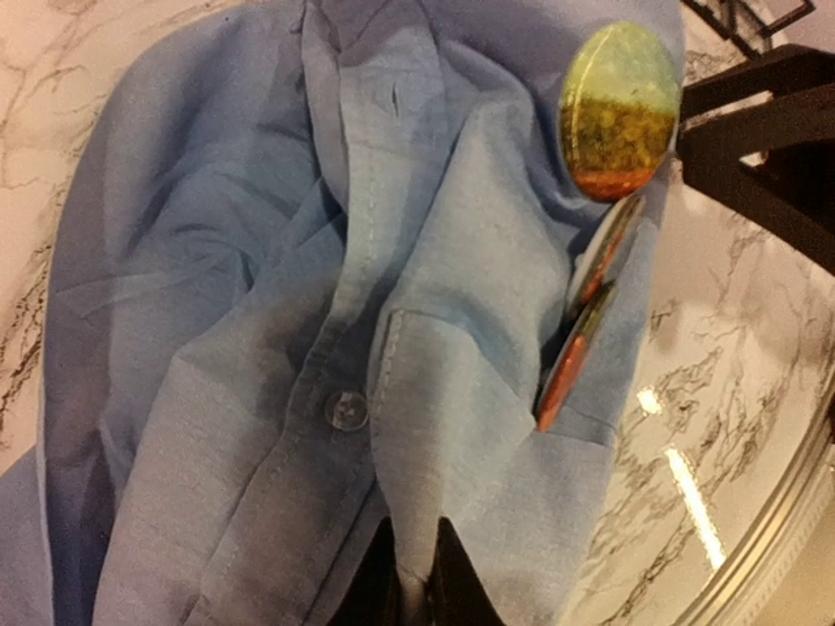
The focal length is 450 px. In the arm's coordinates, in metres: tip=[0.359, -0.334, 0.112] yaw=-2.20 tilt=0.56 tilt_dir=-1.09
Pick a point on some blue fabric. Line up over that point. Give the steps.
Blue fabric: at (322, 202)
Spot straight below the gripper: (358, 446)
Gap right in the picture ≈ -0.016 m
Gap up in the picture ≈ 0.098 m
Picture right, in the arm's axes = (cos(yaw), sin(yaw)) = (cos(-2.20), sin(-2.20)) = (-0.589, -0.808)
Picture up, in the arm's axes = (-sin(yaw), cos(yaw)) = (0.808, -0.589)
Move = gap right · picture right + gap up · picture up = -0.016 · (-0.589, -0.808) + 0.098 · (0.808, -0.589) = (0.089, -0.045) m
New position = tip + move = (0.359, -0.334) + (0.089, -0.045) = (0.448, -0.379) m
Length of the move = √(0.089² + (-0.045)²) = 0.100 m
Lined up before the move (within 0.02 m)? 0.100 ≥ 0.02, so no
